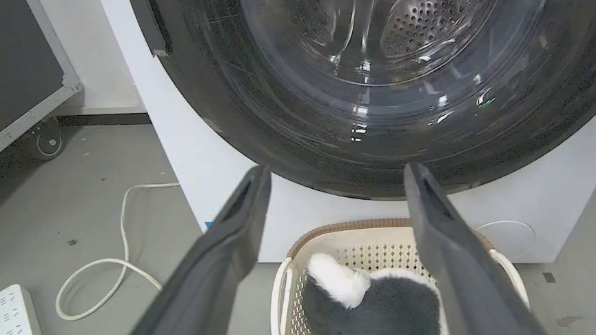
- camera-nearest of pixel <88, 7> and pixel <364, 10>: Pixel <364, 10>
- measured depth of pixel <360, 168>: 407 mm
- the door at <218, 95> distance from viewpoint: 387 mm
